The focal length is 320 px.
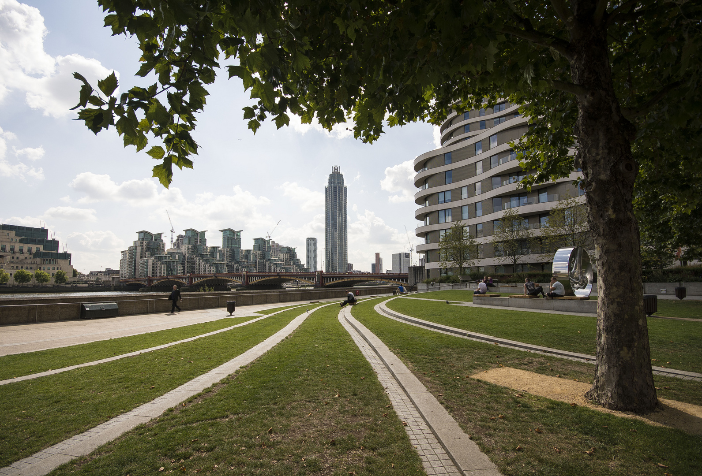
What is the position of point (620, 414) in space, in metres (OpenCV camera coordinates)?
(3.61, 2.36, 4.25)

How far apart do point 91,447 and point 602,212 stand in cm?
723

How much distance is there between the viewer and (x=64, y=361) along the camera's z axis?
722 centimetres

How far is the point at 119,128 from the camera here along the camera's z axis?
330cm

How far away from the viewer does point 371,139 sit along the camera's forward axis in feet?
23.3

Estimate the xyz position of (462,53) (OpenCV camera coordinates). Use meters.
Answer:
(1.27, -2.10, 3.61)

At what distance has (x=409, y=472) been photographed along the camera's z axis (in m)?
3.05

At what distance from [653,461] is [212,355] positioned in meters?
7.91

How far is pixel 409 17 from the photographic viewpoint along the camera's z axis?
3.53 metres

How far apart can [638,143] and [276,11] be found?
9.22 metres

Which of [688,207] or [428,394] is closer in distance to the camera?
[428,394]

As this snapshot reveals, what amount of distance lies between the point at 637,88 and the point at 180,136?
33.8 feet

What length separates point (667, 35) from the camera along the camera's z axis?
5.48 metres

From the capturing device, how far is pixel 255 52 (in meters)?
3.67

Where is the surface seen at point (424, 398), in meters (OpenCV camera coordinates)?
(1.12, 2.45, 4.84)

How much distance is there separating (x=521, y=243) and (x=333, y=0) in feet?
159

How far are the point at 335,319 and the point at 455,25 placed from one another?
1366 centimetres

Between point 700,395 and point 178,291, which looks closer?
point 700,395

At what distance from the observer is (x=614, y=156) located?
181 inches

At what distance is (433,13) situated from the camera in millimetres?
3326

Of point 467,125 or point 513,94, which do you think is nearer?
point 513,94

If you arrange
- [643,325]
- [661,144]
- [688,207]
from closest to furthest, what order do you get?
[643,325], [661,144], [688,207]

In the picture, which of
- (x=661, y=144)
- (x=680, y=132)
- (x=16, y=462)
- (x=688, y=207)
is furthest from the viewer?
(x=688, y=207)
